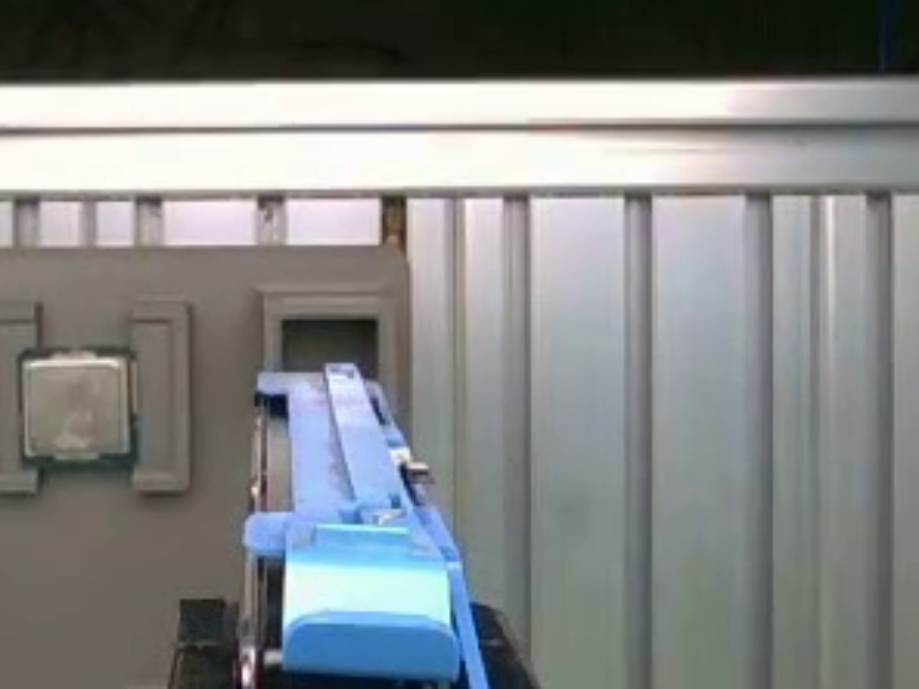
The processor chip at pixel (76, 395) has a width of 3.4 cm.
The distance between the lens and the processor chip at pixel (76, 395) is 37.9 cm.
